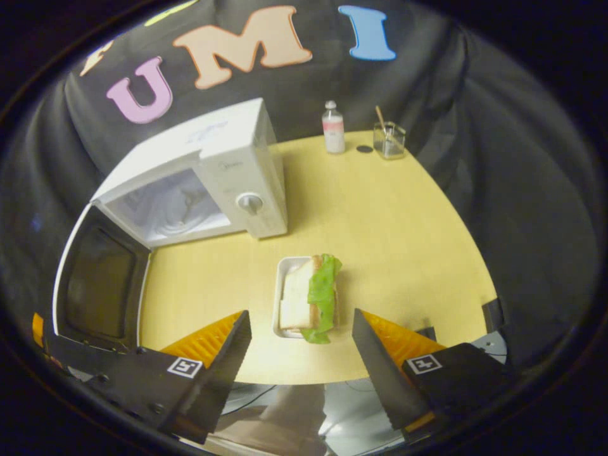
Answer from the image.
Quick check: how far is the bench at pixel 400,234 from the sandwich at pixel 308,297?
Just about 266 mm.
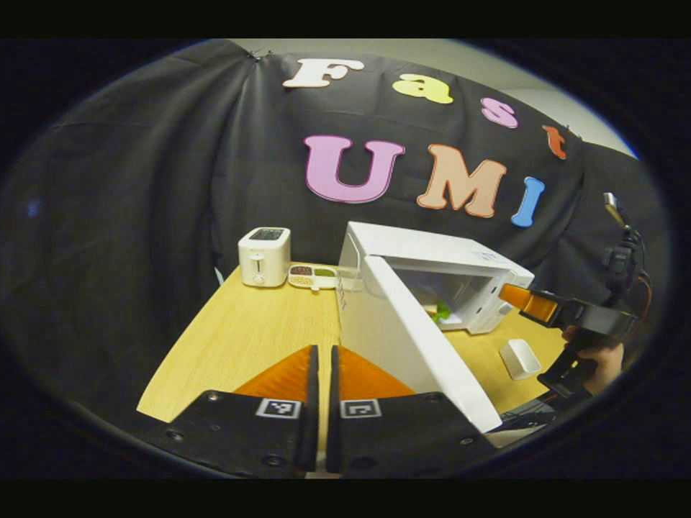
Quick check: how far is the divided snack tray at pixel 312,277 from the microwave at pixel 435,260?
Just about 434 mm.
